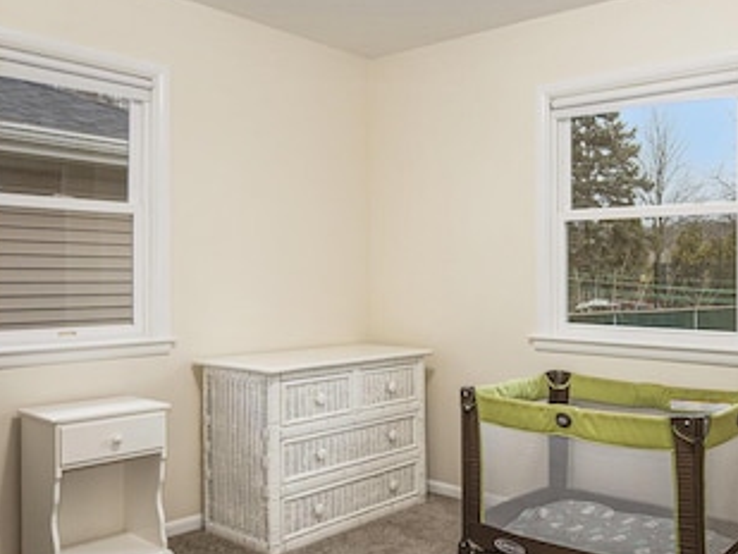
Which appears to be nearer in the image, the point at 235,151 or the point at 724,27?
the point at 724,27

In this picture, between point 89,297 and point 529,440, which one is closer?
point 529,440

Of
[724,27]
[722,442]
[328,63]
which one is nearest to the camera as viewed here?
[722,442]

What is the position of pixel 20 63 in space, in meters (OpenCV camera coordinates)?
(-1.38, -0.86, 3.29)

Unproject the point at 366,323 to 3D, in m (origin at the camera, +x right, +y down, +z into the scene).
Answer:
(0.01, 0.28, 4.59)

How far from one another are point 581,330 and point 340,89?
78.4 inches

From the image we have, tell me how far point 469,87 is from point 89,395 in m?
2.40

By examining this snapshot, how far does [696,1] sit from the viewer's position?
3.12m

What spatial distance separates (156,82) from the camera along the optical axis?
366 centimetres

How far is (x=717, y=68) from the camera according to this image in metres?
3.05

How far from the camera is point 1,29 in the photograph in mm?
3188

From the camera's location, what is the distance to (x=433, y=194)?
13.9ft

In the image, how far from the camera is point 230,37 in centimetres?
391

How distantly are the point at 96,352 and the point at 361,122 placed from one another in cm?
202

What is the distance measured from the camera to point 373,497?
3754 millimetres

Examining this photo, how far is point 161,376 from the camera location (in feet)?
12.0

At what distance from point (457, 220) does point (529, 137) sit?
0.62 m

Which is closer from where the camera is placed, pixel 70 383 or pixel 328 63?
pixel 70 383

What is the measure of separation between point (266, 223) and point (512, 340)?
4.70ft

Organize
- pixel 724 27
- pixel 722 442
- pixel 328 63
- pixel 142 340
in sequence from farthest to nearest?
pixel 328 63
pixel 142 340
pixel 724 27
pixel 722 442

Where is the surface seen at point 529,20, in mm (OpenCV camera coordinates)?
(827, -1308, 3756)

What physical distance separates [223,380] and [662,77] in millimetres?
2461

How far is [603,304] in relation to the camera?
11.8ft
